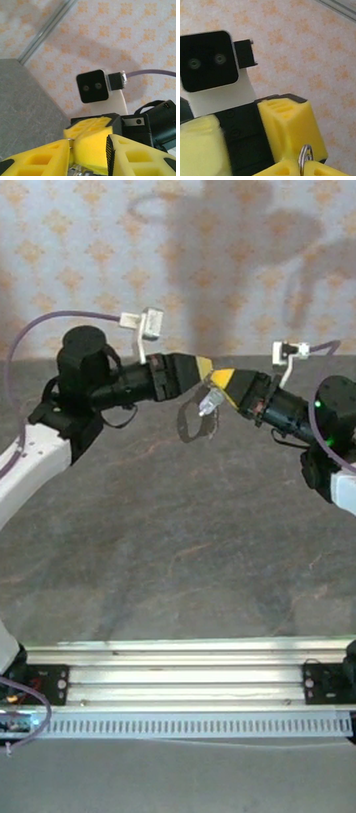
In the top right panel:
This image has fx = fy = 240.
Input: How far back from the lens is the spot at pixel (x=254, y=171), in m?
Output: 0.172 meters
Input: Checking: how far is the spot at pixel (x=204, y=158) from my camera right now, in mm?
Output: 107 millimeters
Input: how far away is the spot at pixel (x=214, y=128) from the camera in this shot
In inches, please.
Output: 4.7 inches
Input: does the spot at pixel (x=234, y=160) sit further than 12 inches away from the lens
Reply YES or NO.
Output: NO
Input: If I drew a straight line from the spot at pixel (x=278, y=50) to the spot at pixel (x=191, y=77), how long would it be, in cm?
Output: 59.9 centimeters
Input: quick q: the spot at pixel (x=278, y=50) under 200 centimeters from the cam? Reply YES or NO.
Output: YES
